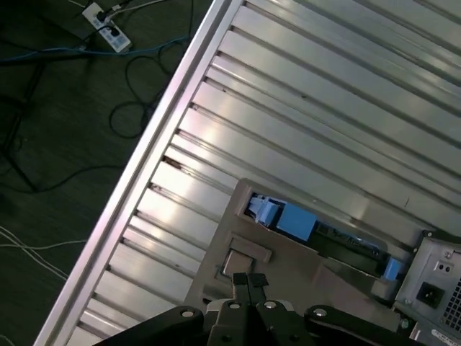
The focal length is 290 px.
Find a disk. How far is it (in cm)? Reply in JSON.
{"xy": [284, 217], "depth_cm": 21.9}
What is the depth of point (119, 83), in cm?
122.1
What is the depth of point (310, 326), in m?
0.11
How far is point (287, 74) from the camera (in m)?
0.39
